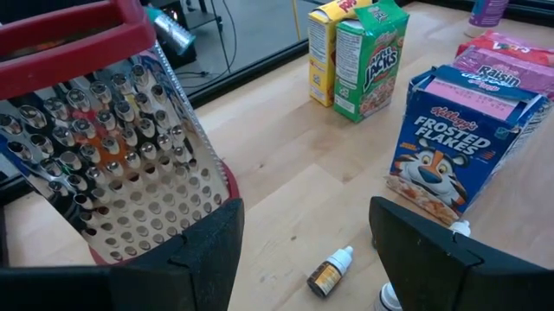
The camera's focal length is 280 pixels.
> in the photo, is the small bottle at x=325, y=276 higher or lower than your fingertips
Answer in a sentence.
The small bottle at x=325, y=276 is lower in the photo.
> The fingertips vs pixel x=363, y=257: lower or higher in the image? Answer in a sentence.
The fingertips are higher in the image.
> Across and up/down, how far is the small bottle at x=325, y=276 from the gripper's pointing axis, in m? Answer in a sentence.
The in-plane displacement from the gripper axis to the small bottle at x=325, y=276 amounts to 0.026 metres right and 0.106 metres down.
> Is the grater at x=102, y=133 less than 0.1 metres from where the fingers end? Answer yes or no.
No.
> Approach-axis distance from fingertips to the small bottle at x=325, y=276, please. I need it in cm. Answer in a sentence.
To be level with the small bottle at x=325, y=276, the gripper must still advance 7.7 centimetres.
